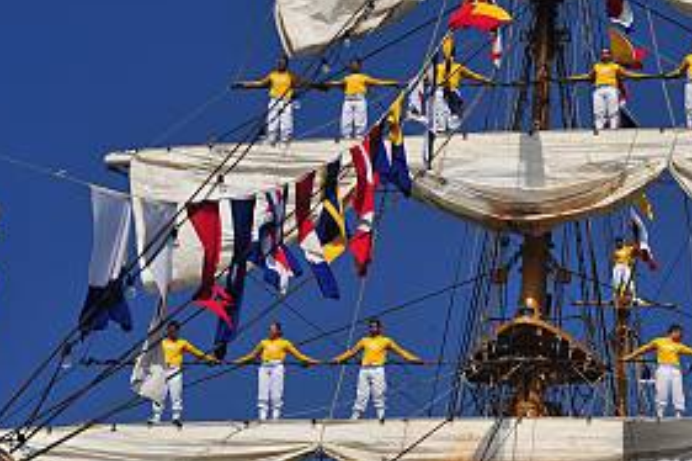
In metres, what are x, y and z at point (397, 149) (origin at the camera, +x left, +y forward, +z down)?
(-0.40, 24.18, -0.62)

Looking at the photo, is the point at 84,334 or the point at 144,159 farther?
the point at 144,159

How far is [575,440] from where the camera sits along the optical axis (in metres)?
31.3

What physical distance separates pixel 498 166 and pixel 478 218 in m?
0.62

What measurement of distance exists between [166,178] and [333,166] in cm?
1149

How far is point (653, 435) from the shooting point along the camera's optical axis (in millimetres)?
31205

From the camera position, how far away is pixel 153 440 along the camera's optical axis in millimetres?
32226

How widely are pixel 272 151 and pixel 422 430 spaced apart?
12.6 ft

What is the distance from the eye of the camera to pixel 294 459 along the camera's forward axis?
3183 centimetres

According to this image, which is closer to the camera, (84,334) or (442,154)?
(84,334)

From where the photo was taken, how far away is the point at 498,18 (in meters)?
27.8

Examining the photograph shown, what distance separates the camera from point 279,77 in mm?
34448

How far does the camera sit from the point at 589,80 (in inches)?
1356

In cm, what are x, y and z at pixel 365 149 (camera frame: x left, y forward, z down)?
(-15, 2375, -61)

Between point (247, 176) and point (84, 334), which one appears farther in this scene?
point (247, 176)

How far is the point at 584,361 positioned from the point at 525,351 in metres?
0.66

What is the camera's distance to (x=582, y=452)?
102 ft

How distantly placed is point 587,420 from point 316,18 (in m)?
6.57

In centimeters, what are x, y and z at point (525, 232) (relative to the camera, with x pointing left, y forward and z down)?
(-192, 3368, 3)

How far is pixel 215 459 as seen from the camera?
31941 mm

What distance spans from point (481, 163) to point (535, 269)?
1.46m
